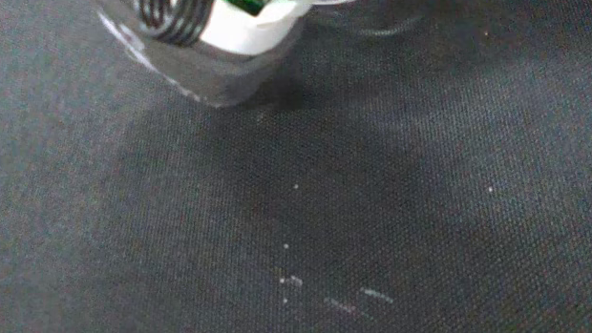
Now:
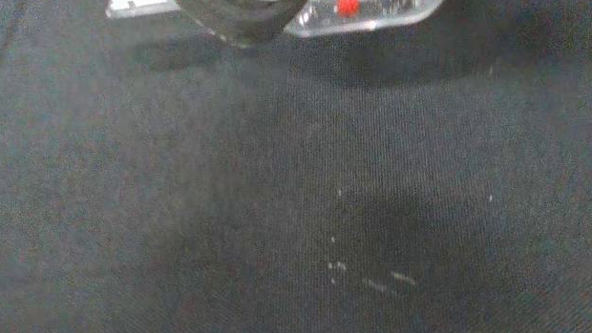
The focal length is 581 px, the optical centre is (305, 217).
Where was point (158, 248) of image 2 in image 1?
[64, 261]
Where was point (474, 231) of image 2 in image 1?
[469, 231]
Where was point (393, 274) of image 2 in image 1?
[364, 290]
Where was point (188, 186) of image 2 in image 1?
[108, 183]
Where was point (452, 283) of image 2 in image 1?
[442, 301]
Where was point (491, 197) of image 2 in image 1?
[490, 188]
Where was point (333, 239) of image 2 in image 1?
[287, 245]
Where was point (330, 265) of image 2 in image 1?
[282, 279]
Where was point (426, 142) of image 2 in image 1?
[406, 123]
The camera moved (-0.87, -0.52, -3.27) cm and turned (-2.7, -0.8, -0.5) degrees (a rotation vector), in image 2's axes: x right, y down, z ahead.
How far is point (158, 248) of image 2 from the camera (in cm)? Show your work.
Same point in image 1: (64, 261)
Lens distortion: small
With the camera's turn undone = (64, 261) rotated by (2.7, 0.8, 0.5) degrees = (74, 231)
Shift in x = 74 − 158 = -84 px
Pixels from centre = 74 − 305 = -231 px
Depth = (focal length × move right − pixels from centre × move ahead) ÷ shift = (581 × (-0.87) − (-231) × (-3.27)) ÷ (-84) = (-505.47 − 755.37) ÷ (-84) = -1260.84 ÷ (-84) = 15.0 cm
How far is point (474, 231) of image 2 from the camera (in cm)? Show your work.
Same point in image 1: (469, 231)
Lens distortion: small
With the camera's turn undone = (469, 231) rotated by (2.7, 0.8, 0.5) degrees = (478, 205)
Shift in y = 205 − 231 = -26 px
Pixels from centre = 205 − 217 = -12 px
Depth = (focal length × move down − pixels from centre × move ahead) ÷ shift = (581 × (-0.52) − (-12) × (-3.27)) ÷ (-26) = (-302.12 − 39.24) ÷ (-26) = -341.36 ÷ (-26) = 13.1 cm
